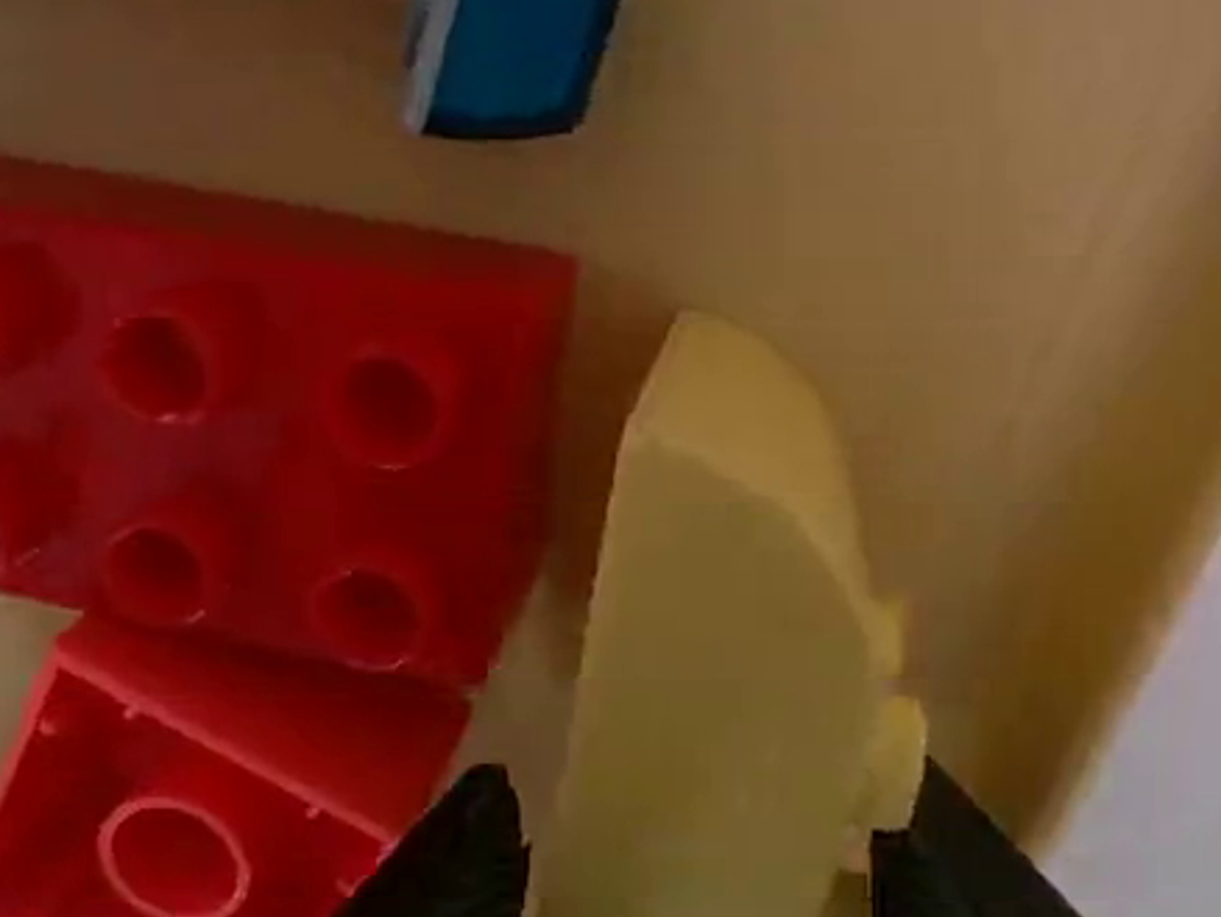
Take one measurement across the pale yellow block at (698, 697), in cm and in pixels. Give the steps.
Actual size ≈ 2.3 cm
Edges: (581, 671), (897, 741)
Size in the image = √((897 - 581)² + (741 - 671)²) = 324 px
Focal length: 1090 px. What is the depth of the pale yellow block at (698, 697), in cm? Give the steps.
Depth = focal length × actual size / size in the image = 1090 × 2.3 / 324 = 7.7 cm
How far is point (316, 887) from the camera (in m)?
0.091
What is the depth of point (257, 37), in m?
0.091
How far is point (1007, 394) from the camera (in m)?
0.093
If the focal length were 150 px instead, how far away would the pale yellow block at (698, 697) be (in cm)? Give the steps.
Depth = focal length × actual size / size in the image = 150 × 2.3 / 324 = 1.1 cm
